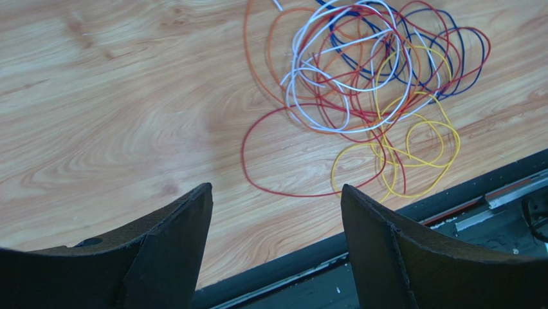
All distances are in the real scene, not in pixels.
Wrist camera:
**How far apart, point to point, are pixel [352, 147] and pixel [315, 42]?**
It comes to 120 mm.

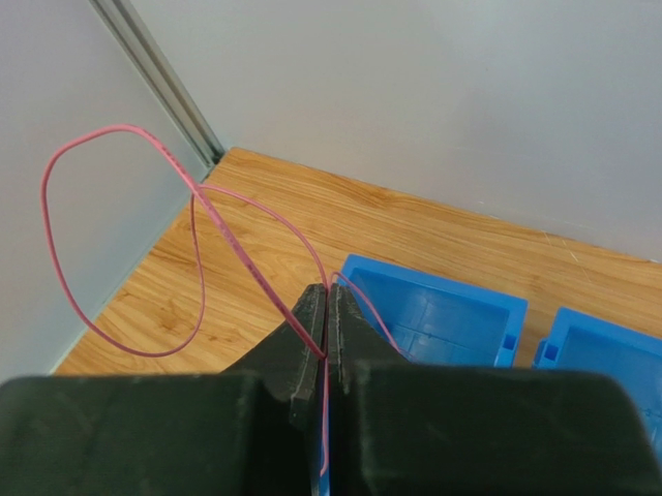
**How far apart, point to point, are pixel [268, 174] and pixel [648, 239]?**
It comes to 461 mm.

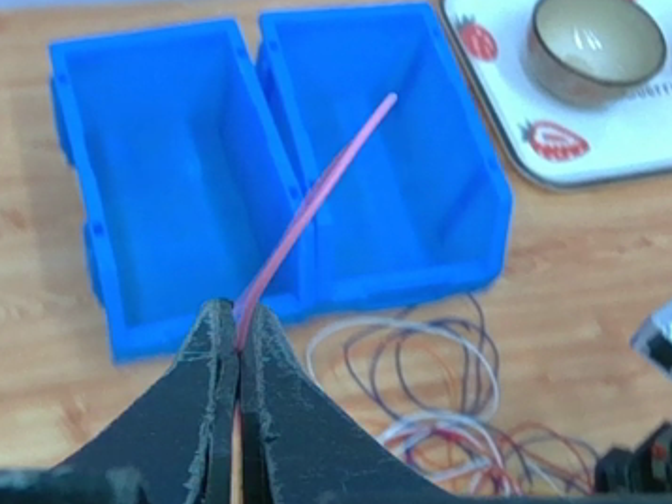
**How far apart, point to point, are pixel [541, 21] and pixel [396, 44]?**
It comes to 166 mm.

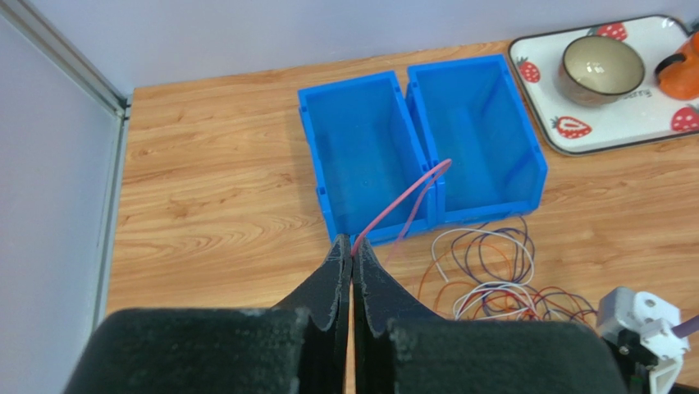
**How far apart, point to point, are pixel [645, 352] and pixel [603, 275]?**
It comes to 322 mm.

